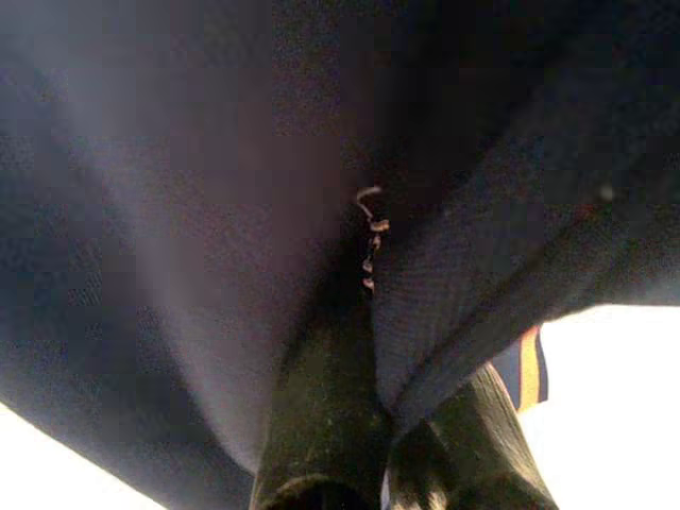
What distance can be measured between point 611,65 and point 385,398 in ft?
0.181

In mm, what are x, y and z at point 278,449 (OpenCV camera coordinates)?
(-8, 24, 53)

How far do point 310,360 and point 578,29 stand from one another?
62 mm

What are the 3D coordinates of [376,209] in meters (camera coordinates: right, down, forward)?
(0.005, -0.007, 0.067)

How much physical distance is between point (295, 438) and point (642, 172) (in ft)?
0.190

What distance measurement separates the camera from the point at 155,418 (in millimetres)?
94

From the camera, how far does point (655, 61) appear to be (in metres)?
0.055

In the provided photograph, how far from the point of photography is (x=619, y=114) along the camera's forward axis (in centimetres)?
5.7

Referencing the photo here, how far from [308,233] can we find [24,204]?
56 mm

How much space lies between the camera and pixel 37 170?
7.7 centimetres

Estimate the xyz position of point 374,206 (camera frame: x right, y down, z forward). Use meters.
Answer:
(0.005, -0.008, 0.067)

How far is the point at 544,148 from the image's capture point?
6.2 cm

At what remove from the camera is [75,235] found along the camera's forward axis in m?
0.081

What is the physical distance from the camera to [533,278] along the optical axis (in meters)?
0.061

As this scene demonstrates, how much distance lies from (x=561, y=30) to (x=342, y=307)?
0.053 metres

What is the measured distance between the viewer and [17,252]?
3.14 inches

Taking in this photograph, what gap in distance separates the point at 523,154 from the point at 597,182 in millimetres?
11

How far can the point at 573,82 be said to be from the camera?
61 mm
